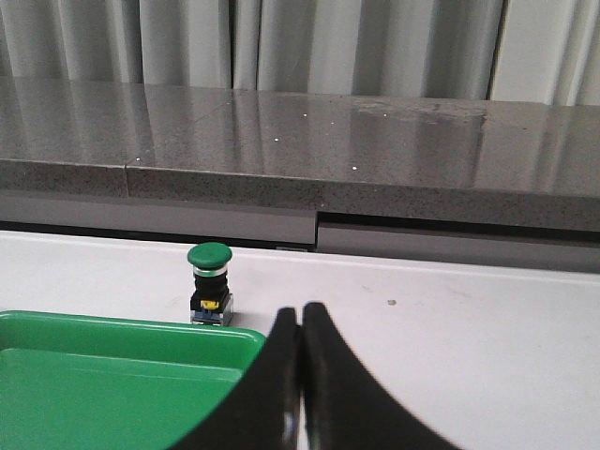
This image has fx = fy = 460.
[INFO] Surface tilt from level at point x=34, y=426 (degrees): 3
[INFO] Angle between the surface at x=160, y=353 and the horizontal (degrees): 66
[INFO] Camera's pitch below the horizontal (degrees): 26
